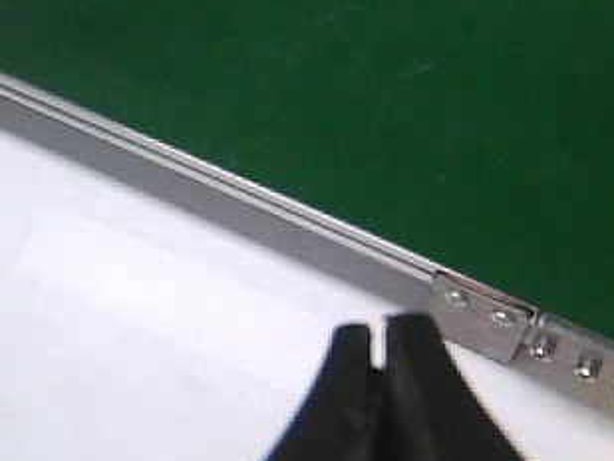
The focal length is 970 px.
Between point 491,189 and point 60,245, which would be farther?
point 60,245

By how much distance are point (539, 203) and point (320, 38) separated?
0.310ft

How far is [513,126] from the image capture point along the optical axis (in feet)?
1.042

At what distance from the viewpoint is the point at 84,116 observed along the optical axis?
334 mm

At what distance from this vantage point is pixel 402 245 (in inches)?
12.15

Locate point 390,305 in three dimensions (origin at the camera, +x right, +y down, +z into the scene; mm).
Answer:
(32, 29, 377)

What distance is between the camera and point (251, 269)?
0.386 meters

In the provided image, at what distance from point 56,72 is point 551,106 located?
169mm

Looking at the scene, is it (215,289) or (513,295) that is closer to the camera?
(513,295)

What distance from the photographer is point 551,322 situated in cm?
29.9

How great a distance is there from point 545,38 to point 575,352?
4.21 inches

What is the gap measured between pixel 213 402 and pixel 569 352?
13.6 cm

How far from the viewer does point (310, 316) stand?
1.241 feet

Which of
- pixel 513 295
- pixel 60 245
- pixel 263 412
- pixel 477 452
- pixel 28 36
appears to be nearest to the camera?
pixel 477 452

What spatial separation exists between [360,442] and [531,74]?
0.837ft

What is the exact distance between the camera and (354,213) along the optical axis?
31.3 centimetres

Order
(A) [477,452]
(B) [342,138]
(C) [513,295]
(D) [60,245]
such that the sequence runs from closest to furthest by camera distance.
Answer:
(A) [477,452]
(C) [513,295]
(B) [342,138]
(D) [60,245]

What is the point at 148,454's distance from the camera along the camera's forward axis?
36.7cm

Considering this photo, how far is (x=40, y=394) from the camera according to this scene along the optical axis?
0.376 meters

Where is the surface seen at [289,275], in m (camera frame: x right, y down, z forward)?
(-0.007, 0.017, 0.385)

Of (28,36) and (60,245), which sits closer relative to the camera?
(28,36)

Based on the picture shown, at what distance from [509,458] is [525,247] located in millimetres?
227

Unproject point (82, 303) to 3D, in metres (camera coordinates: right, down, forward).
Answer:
(-0.085, 0.027, 0.387)
